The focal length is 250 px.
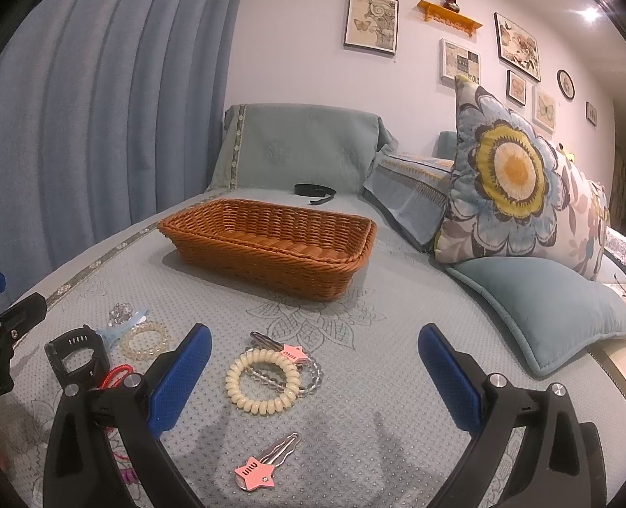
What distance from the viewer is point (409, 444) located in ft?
0.420

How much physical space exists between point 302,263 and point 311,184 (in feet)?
3.183

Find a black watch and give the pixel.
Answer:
(78, 355)

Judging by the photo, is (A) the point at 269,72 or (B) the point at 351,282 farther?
(A) the point at 269,72

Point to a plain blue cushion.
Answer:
(553, 308)

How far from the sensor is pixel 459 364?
7.1cm

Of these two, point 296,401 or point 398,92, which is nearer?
point 296,401

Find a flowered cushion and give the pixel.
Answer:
[520, 188]

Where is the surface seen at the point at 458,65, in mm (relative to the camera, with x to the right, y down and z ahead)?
(882, -1164, 1031)

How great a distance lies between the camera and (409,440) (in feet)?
0.431

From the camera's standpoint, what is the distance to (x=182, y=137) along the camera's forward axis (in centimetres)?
81.0

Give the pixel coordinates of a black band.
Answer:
(315, 191)

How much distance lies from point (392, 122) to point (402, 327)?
1.320m

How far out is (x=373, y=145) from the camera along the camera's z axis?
114.8cm

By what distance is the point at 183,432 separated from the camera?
12.2cm

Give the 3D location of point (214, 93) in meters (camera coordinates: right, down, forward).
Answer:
(-0.517, -0.835, 1.057)

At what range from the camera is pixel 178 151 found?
0.816 metres

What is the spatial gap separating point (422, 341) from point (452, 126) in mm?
1587

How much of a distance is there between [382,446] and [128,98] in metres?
0.902

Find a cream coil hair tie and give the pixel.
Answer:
(263, 380)

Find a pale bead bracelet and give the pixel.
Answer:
(146, 339)

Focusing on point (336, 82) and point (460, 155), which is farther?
point (336, 82)

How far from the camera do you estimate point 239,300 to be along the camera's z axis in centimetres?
27.3
